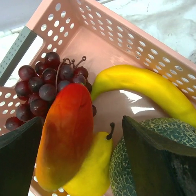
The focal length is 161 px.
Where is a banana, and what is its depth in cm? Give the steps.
Pixel: (148, 87)
Opposite edges: (95, 79), (193, 106)
Apparent size = √((193 − 95)² + (106 − 79)²) = 102 px
Actual size ≈ 12.7 cm
Distance = focal length × actual size ÷ apparent size = 161 × 12.7 ÷ 102 = 20.0 cm
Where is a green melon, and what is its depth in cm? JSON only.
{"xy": [121, 176], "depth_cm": 14.9}
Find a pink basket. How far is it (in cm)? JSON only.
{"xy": [120, 36], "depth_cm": 19.0}
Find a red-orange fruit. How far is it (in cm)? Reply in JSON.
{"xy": [65, 139], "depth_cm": 14.0}
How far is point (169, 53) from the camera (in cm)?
15.2
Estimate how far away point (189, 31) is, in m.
0.226
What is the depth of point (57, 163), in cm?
13.9
